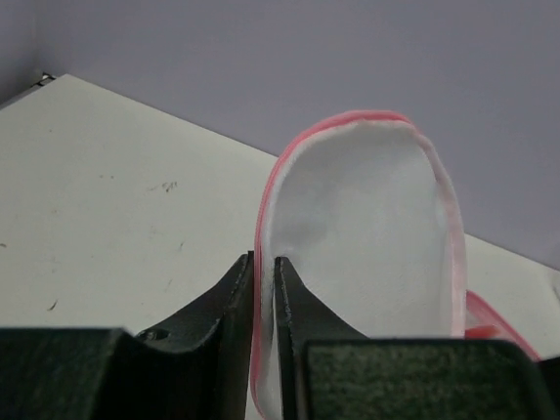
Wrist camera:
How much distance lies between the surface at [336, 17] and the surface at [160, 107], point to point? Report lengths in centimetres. 31.0 cm
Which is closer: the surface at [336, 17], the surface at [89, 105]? The surface at [336, 17]
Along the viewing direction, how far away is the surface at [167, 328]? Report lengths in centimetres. 7.8 cm
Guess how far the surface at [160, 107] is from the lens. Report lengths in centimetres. 63.0 cm
